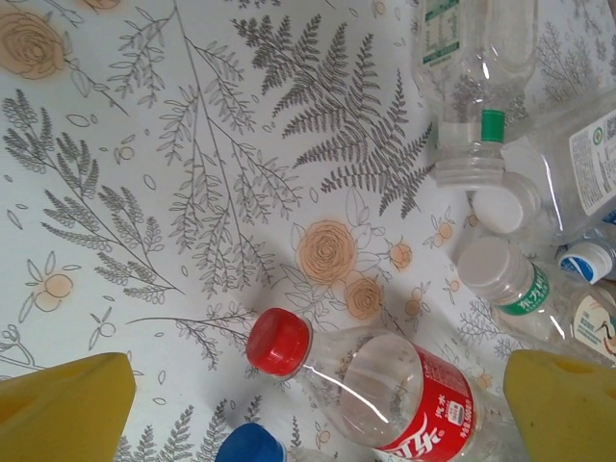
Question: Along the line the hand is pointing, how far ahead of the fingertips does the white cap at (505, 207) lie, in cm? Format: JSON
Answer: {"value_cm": 16.2}

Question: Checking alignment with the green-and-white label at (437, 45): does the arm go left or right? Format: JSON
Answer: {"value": "right"}

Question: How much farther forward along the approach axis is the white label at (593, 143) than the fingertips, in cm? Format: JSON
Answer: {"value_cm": 19.9}

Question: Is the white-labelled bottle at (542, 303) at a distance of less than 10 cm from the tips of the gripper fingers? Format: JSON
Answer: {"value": false}

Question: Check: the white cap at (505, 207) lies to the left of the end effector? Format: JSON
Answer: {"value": false}

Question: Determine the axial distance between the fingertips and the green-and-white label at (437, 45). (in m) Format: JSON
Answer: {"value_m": 0.183}

